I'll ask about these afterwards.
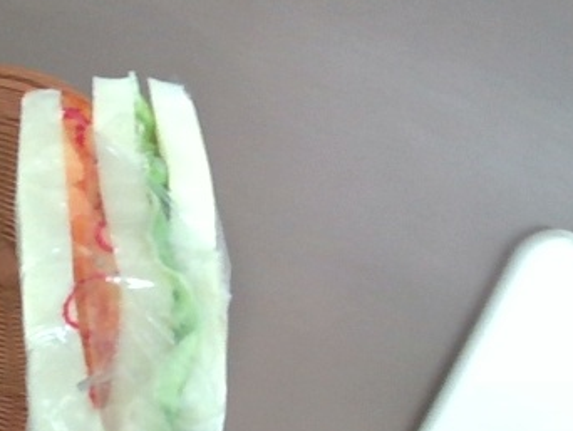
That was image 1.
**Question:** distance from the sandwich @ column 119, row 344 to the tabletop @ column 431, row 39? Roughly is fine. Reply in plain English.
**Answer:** Roughly 41 centimeters.

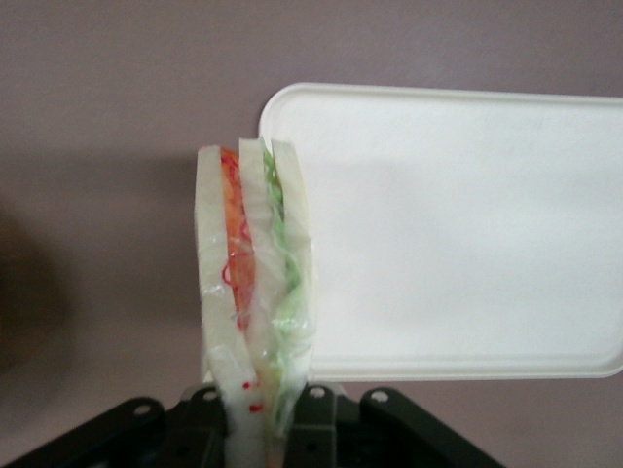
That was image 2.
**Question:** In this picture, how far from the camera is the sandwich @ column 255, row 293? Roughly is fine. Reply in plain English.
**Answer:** About 15 centimeters from the camera.

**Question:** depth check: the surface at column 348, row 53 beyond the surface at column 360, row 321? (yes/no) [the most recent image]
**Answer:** No.

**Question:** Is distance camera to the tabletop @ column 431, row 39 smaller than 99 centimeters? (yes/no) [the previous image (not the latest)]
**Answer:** Yes.

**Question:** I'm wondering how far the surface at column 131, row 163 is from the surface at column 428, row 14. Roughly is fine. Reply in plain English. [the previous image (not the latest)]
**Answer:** They're about 38 centimeters apart.

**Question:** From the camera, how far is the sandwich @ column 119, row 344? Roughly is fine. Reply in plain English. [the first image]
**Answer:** Approximately 13 centimeters.

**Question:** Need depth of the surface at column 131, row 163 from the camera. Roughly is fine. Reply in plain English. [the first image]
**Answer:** Roughly 15 centimeters from the viewpoint.

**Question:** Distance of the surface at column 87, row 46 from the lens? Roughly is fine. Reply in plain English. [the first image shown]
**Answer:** The depth is 47 centimeters.

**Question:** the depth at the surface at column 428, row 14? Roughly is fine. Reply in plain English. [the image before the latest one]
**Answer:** That's 48 centimeters.

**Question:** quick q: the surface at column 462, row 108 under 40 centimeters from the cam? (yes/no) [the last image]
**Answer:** Yes.

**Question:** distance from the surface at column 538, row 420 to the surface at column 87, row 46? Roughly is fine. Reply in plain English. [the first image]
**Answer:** Somewhere around 45 centimeters.

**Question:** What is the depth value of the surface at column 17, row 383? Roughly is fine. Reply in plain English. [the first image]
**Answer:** The camera is 49 centimeters from the surface at column 17, row 383.

